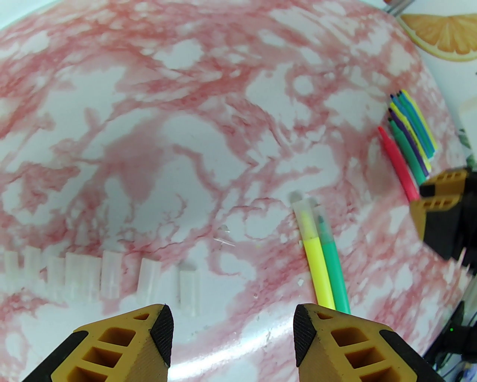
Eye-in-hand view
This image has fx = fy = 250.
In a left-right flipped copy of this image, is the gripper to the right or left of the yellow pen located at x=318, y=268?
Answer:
Right
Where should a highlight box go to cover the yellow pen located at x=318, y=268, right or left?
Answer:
Right
